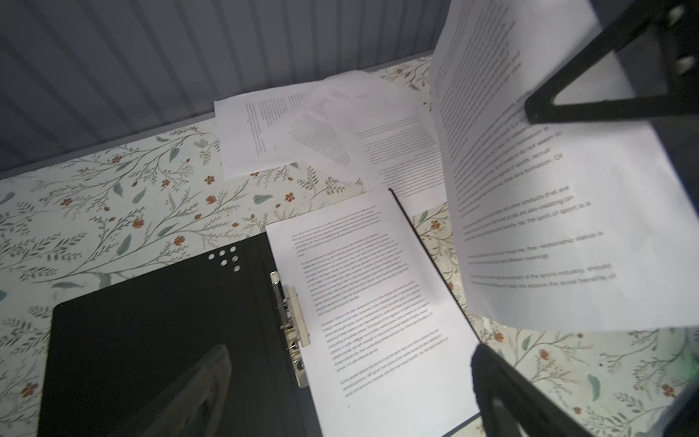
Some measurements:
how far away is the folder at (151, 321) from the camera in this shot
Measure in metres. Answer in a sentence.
From the viewpoint of this photo, the folder at (151, 321) is 0.309 metres away.
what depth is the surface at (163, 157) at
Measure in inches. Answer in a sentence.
The camera is separated from the surface at (163, 157) by 17.2 inches.
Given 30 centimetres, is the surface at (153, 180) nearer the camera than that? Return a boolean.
False
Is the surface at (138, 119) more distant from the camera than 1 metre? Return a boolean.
False
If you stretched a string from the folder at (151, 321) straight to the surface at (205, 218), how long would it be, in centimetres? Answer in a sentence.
The distance of the folder at (151, 321) from the surface at (205, 218) is about 14.5 centimetres.
